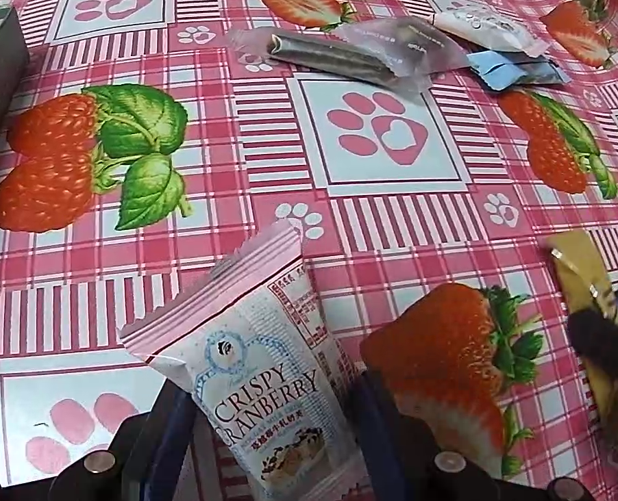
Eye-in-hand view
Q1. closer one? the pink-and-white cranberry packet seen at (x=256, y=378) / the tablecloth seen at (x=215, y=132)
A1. Between the tablecloth seen at (x=215, y=132) and the pink-and-white cranberry packet seen at (x=256, y=378), the nearer to the camera turns out to be the pink-and-white cranberry packet.

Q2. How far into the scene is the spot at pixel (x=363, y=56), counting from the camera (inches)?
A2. The depth of the spot at pixel (x=363, y=56) is 7.3 inches.

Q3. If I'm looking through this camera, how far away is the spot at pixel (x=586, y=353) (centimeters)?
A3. Looking through the camera, the spot at pixel (x=586, y=353) is about 14.3 centimeters away.

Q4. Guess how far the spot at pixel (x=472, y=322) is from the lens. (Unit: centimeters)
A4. Looking through the camera, the spot at pixel (x=472, y=322) is about 14.9 centimeters away.

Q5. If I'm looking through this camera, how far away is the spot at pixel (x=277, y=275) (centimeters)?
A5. The camera sees the spot at pixel (x=277, y=275) at a depth of 11.0 centimeters.

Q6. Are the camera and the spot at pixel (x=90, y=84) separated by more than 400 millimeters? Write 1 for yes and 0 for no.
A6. 0

